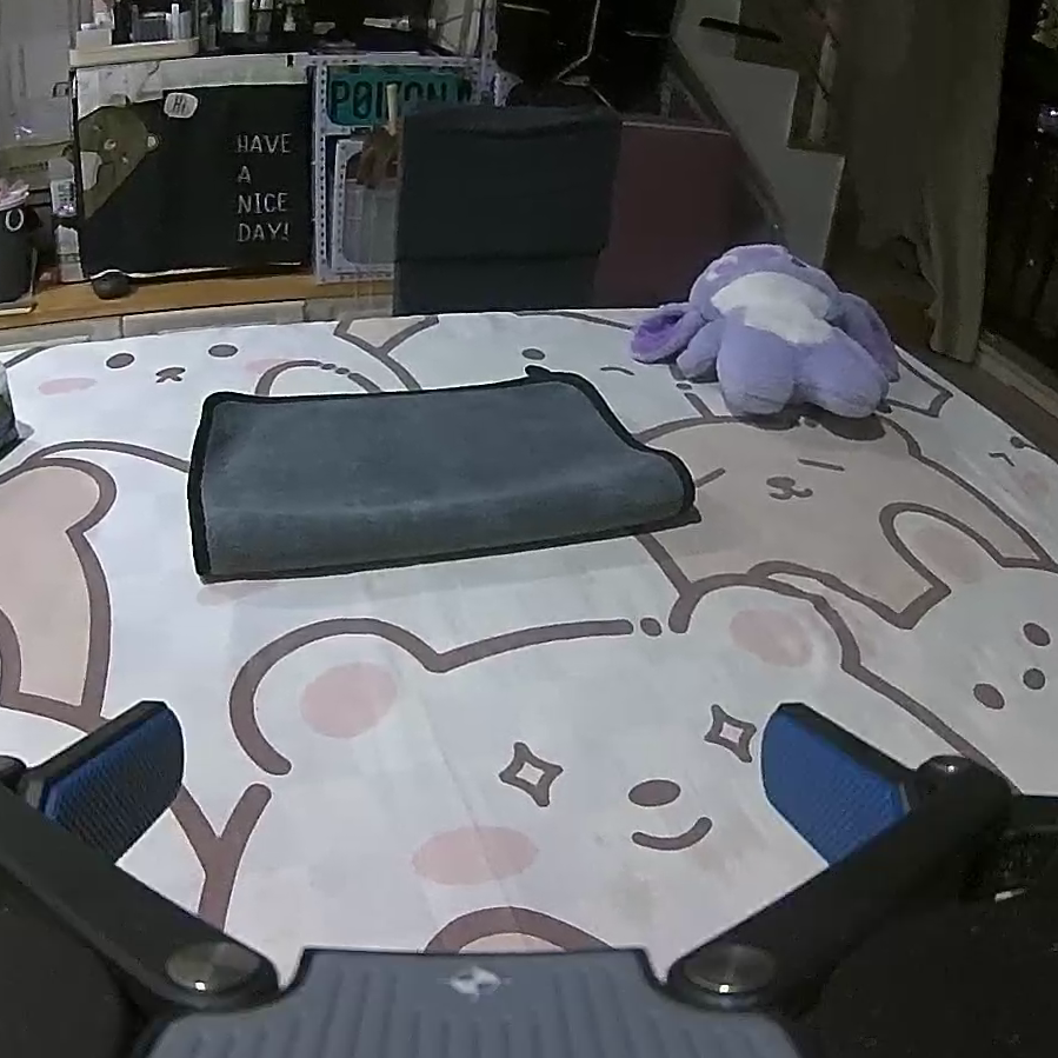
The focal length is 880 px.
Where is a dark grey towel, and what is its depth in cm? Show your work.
Location: (294, 483)
Edge pixels: (188, 489), (670, 455)
Span in the image = sqrt((670 - 188)**2 + (489 - 455)**2) = 483 px
Real span ~ 29.8 cm
Depth = focal length * real span / span in the image = 880 * 29.8 / 483 = 54.3 cm
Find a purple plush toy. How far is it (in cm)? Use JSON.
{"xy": [765, 324], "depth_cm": 67.5}
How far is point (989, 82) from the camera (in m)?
2.41
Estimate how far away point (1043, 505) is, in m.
0.60
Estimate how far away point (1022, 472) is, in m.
0.64
